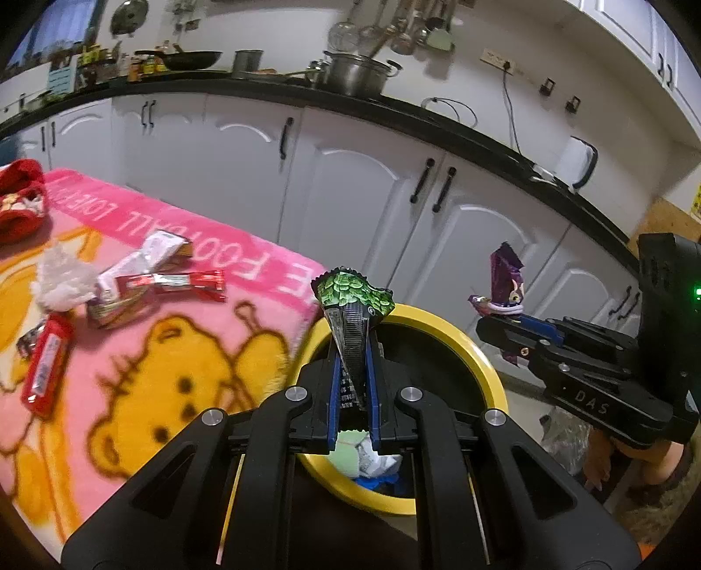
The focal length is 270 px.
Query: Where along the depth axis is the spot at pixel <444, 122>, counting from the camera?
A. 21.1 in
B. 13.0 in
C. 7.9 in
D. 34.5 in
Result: D.
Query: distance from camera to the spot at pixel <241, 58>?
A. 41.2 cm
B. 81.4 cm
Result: B.
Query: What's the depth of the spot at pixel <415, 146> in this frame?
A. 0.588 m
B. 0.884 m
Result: A.
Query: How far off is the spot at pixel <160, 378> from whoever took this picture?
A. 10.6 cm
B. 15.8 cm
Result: B.
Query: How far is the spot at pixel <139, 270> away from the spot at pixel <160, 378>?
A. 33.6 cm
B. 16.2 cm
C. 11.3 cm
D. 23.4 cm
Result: C.
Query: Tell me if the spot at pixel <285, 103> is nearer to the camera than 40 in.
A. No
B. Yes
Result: B.
